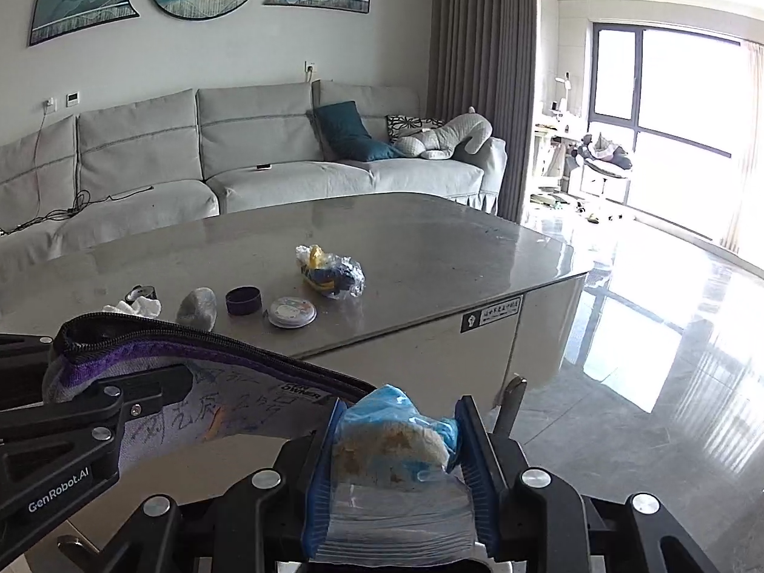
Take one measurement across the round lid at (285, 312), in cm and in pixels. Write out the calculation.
True size ≈ 5.5 cm
Opposite edges: (267, 312), (316, 312)
Apparent size = 316 - 267 = 49 px
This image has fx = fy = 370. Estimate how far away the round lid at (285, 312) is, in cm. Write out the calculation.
Depth = focal length × true size / apparent size = 370 × 5.5 / 49 = 41.5 cm
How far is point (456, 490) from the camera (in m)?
0.085
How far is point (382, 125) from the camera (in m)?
2.250
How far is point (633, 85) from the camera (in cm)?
277.7
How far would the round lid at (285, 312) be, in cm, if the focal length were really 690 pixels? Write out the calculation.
Depth = focal length × true size / apparent size = 690 × 5.5 / 49 = 77.4 cm
